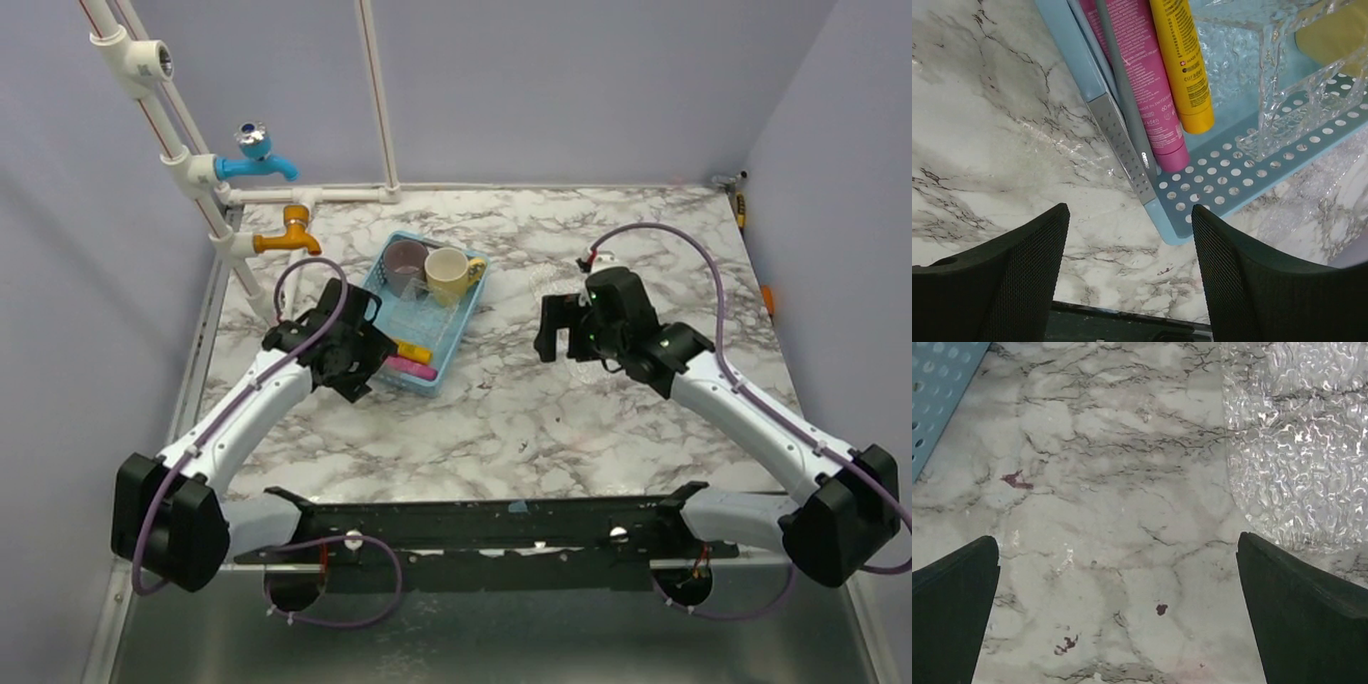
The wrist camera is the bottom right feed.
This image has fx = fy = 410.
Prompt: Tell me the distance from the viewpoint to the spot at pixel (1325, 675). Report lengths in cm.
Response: 8.4

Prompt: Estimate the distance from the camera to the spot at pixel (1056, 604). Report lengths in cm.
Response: 32.0

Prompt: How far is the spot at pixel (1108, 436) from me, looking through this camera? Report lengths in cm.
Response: 29.5

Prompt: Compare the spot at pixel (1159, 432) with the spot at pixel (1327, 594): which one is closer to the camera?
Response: spot at pixel (1327, 594)

